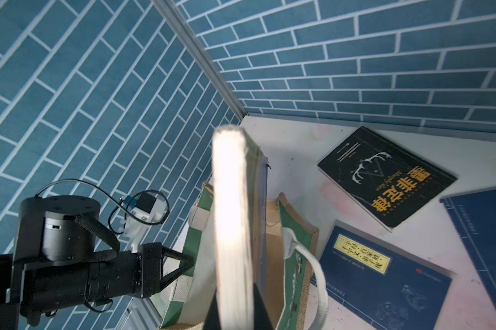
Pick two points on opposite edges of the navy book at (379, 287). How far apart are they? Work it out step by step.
Real span ≈ 14.0 cm
Opposite edges: (364, 320), (398, 248)
Apparent span = √((398 - 364)² + (320 - 248)²) = 80 px
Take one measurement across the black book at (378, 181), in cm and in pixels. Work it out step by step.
Real span ≈ 15.0 cm
Opposite edges: (359, 203), (406, 150)
Apparent span = √((406 - 359)² + (203 - 150)²) = 71 px
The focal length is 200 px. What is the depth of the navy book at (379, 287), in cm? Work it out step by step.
Distance = focal length · real span / apparent span = 200 · 14.0 / 80 = 35.0 cm
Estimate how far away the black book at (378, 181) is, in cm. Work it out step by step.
Distance = focal length · real span / apparent span = 200 · 15.0 / 71 = 42.3 cm
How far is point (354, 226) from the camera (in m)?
0.424
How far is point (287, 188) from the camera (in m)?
0.539
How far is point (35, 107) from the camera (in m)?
0.391
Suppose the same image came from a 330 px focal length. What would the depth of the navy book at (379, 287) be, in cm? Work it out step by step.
Distance = focal length · real span / apparent span = 330 · 14.0 / 80 = 57.8 cm
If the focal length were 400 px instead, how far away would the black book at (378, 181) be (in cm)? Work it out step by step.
Distance = focal length · real span / apparent span = 400 · 15.0 / 71 = 84.5 cm
